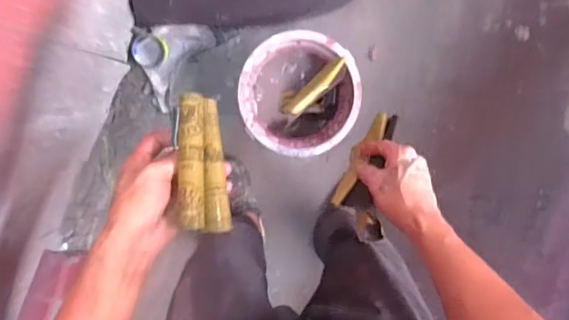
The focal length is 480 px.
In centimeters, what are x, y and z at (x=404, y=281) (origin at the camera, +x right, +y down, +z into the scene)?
(17.7, 17.9, 70.8)

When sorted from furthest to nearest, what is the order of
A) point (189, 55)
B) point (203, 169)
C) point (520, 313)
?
point (189, 55) → point (203, 169) → point (520, 313)

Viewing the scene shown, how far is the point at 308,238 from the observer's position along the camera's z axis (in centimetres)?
126.7

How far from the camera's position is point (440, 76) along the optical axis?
1.319m

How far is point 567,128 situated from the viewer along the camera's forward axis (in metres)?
1.319

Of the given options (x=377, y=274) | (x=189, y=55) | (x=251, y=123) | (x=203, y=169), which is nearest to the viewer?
(x=203, y=169)

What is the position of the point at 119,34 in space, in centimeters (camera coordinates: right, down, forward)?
(-38.2, -29.0, 110.7)

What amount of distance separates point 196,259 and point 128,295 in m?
0.348

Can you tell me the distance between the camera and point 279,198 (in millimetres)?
1302

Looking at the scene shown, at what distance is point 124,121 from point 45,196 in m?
0.287

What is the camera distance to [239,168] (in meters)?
1.291

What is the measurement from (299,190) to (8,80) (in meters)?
0.777

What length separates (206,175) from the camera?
49.6 cm

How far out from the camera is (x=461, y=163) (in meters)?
1.377

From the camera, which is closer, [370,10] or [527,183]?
[370,10]

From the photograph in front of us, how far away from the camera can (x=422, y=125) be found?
1.335 m

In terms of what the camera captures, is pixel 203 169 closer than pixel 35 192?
Yes

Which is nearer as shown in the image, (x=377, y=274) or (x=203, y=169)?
(x=203, y=169)

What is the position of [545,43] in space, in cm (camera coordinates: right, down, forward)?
(70.8, -31.6, 129.6)

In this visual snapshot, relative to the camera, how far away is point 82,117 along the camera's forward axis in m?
1.010

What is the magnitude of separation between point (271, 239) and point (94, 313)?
0.906 meters

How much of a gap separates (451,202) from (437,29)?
0.486 meters

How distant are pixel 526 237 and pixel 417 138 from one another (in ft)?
1.375
